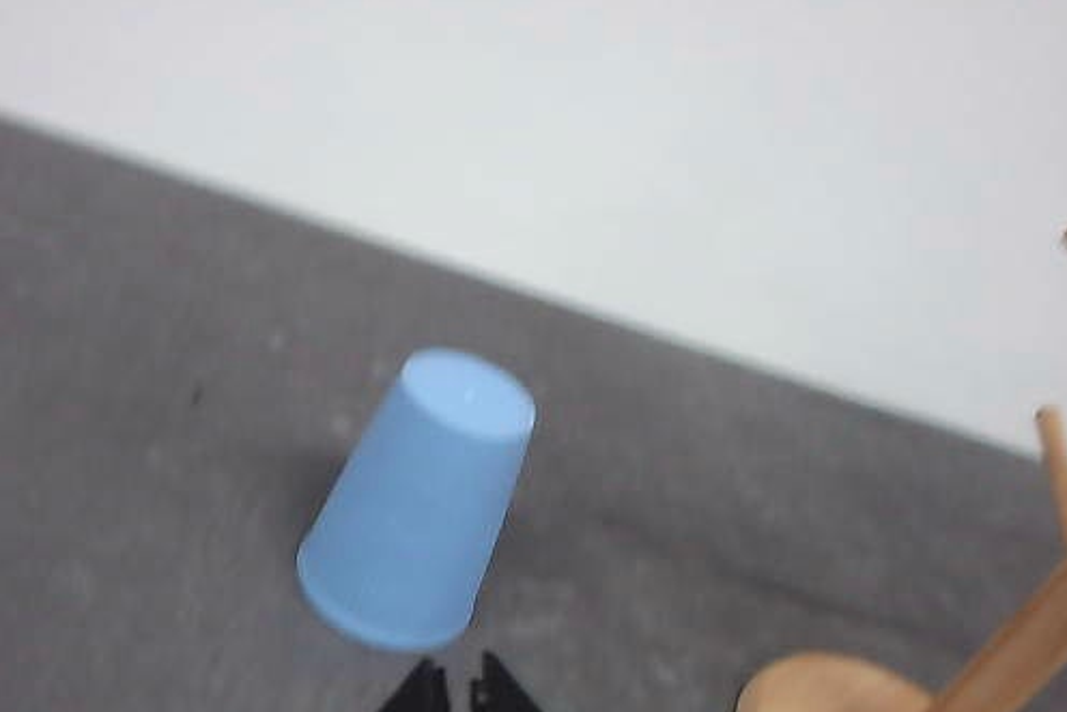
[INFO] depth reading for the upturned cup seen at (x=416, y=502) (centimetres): 38.4
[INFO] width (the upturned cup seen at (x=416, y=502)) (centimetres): 7.1
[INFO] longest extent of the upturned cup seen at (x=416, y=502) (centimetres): 12.9
